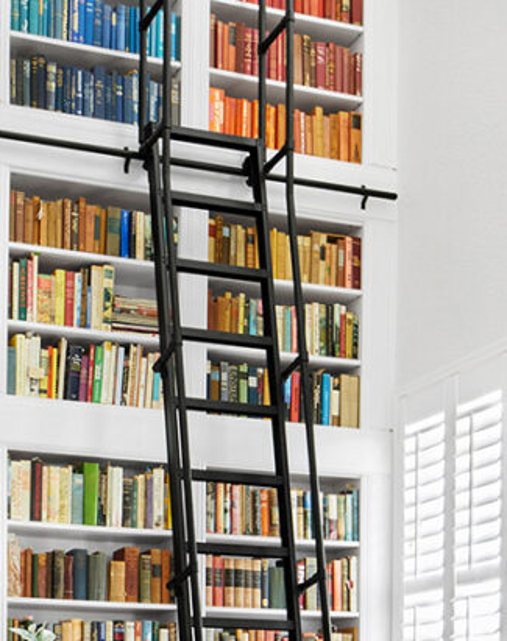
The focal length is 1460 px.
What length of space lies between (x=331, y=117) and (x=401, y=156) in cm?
36

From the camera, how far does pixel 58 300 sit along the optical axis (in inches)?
241

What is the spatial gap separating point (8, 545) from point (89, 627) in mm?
483

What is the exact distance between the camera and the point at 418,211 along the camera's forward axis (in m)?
6.61

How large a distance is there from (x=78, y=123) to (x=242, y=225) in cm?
87

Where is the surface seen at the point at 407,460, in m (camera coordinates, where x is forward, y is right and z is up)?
(6.46, 0.67, -0.62)

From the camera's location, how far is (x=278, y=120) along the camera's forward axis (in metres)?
6.80

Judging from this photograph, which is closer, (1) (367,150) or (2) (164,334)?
(2) (164,334)

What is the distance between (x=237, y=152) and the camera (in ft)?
22.0

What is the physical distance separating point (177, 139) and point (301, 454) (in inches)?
57.0

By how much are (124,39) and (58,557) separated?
2.27 metres

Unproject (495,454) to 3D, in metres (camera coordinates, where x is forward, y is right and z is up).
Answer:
(5.78, 0.94, -0.53)

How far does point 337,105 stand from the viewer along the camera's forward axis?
6.98 meters

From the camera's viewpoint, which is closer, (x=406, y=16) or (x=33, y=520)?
(x=33, y=520)

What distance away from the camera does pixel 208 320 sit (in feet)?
21.2

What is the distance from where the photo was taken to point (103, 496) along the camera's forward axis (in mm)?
6020

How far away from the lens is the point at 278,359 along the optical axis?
5.93 m

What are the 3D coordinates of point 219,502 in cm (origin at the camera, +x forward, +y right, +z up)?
(621, -14, -77)

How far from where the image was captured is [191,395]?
6.31m

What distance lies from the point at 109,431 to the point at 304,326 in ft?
3.04
